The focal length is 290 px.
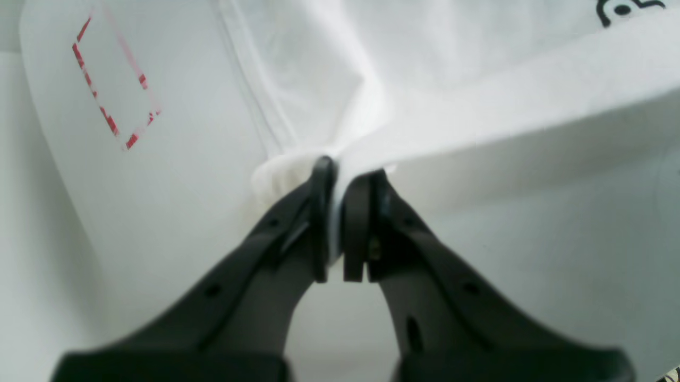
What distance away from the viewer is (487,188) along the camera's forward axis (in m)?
0.175

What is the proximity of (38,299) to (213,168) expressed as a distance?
41.1 cm

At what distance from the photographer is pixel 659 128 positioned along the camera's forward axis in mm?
136

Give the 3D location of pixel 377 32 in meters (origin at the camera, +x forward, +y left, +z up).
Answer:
(0.188, -0.021, 0.106)

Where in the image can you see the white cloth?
(477, 96)

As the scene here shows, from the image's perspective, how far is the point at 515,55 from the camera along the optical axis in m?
0.157

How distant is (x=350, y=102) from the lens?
0.197 metres

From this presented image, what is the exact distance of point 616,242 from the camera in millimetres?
150

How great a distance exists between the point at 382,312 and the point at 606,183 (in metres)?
0.160

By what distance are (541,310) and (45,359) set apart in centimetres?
62.7

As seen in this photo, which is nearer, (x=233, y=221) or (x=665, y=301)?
(x=665, y=301)

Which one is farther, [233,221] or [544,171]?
[233,221]

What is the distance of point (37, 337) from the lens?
0.412 metres

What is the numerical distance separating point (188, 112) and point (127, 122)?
11.4cm

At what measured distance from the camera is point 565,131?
15.3cm

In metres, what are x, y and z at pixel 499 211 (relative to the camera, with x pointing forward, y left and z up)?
(0.173, -0.092, -0.010)

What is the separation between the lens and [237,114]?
0.254 m

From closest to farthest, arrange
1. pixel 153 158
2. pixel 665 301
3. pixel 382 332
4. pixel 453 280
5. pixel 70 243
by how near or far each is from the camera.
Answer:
pixel 453 280 < pixel 665 301 < pixel 382 332 < pixel 153 158 < pixel 70 243
